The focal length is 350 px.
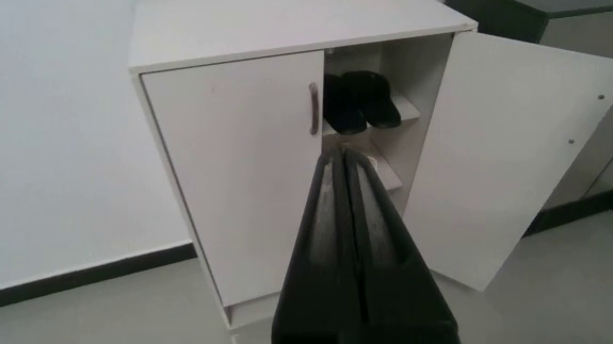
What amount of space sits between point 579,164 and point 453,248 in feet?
1.579

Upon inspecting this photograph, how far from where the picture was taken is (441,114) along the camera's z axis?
0.641m

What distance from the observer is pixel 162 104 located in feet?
1.489

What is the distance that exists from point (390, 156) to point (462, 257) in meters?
0.303

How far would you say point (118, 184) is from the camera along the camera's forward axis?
2.819 feet

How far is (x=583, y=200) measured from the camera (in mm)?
1256

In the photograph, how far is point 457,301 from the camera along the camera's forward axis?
1.090m

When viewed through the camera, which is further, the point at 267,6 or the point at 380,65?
the point at 380,65

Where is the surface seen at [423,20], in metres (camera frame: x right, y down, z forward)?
(0.180, -0.232, 0.531)

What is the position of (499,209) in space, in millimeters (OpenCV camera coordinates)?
(399, 77, 710)

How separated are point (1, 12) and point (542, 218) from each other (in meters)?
1.551

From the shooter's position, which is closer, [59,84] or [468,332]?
[59,84]

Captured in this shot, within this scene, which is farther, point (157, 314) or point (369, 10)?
point (157, 314)

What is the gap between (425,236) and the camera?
85.9 cm

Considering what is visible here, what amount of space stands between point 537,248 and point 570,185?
31.4cm

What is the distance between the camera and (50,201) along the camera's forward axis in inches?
32.95

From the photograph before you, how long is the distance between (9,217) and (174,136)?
2.095ft

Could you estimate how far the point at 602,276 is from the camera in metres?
1.198

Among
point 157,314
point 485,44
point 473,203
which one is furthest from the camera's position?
point 157,314

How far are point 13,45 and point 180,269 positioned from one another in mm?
704

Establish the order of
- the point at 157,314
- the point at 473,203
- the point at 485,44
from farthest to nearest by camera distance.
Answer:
1. the point at 157,314
2. the point at 473,203
3. the point at 485,44

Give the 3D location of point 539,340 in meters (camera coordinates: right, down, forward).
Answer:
(0.715, 0.516, 1.045)

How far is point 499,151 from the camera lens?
0.634m
